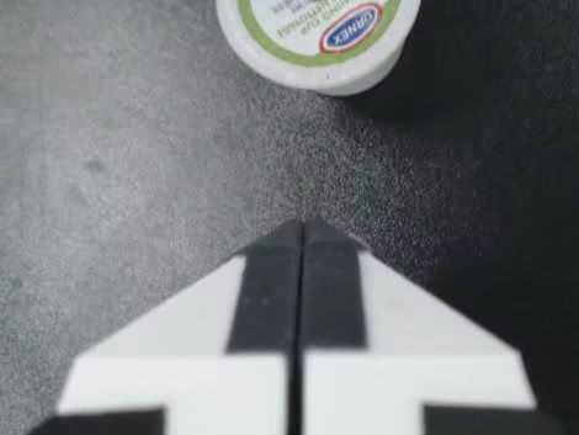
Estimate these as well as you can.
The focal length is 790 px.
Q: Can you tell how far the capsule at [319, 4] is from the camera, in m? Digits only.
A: 0.202
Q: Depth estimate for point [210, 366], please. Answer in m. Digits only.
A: 0.070
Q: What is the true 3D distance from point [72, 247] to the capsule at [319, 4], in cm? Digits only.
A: 10.3
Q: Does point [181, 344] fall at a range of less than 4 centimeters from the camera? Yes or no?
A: No
